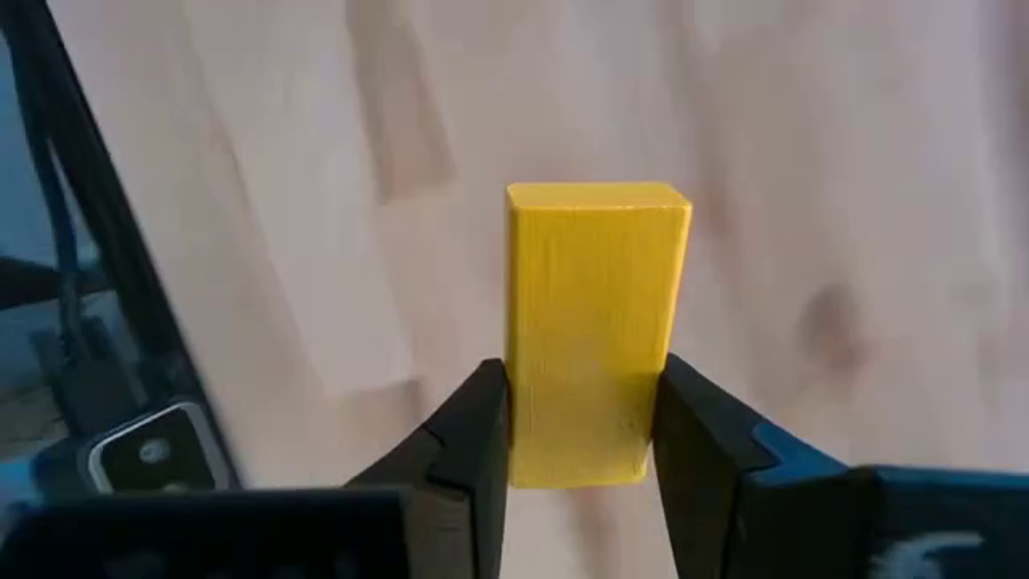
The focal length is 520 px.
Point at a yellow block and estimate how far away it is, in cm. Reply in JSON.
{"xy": [598, 232], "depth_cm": 8.0}
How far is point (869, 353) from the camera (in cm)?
19.1
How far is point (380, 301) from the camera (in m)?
0.21
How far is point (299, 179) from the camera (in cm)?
20.1
